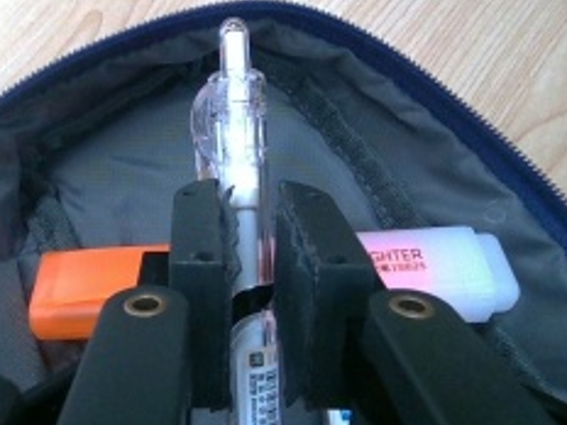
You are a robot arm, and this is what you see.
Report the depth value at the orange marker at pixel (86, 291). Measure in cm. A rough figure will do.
Close to 13 centimetres.

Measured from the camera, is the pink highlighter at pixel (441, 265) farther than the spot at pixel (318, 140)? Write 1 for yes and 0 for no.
0

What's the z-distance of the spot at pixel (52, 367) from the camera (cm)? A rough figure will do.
Approximately 13 centimetres.

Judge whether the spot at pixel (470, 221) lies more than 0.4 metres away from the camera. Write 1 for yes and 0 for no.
0

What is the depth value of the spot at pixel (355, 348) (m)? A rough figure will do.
About 0.08 metres.

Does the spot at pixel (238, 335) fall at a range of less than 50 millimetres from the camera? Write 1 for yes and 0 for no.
0

